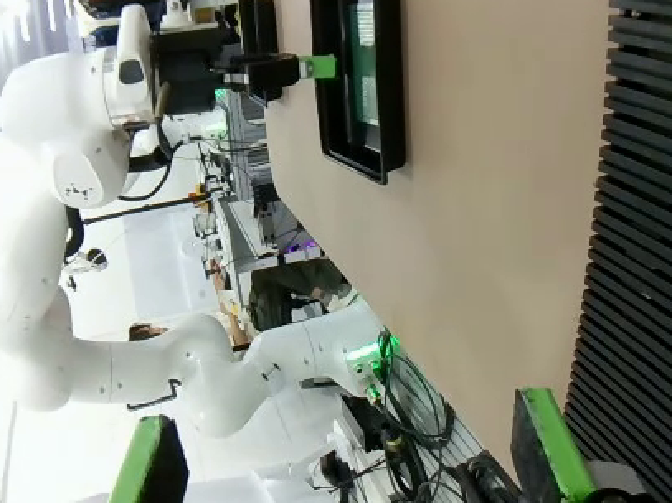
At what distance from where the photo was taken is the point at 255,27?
2.949 ft

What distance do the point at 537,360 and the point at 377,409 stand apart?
861 mm

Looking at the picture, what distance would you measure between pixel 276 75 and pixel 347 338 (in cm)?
63.8

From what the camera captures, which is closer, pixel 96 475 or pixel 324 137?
pixel 324 137

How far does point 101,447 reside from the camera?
3.289 meters

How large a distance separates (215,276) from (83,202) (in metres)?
2.177

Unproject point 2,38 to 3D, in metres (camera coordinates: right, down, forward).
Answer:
(-2.959, -1.862, 4.472)

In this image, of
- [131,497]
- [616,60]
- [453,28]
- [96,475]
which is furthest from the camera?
[96,475]

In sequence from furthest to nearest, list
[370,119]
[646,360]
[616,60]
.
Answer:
1. [370,119]
2. [646,360]
3. [616,60]

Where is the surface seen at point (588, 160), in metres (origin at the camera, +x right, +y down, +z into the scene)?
(0.138, -0.050, 0.304)

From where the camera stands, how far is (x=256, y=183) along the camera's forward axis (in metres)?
2.703

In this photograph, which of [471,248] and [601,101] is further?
[471,248]

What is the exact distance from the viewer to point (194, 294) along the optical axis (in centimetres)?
277.6

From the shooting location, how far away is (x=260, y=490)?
1.325 m

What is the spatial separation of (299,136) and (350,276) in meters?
0.243

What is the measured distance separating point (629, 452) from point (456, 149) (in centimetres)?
25.7

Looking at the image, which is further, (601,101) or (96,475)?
(96,475)

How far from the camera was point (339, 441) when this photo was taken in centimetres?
141.4

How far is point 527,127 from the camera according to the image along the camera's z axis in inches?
13.85

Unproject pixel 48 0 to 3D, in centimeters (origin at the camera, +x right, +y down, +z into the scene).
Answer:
(-342.1, -293.9, 606.8)

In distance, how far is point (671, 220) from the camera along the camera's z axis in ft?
0.757

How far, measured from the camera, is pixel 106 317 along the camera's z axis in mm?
2796

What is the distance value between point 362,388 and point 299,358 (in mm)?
148
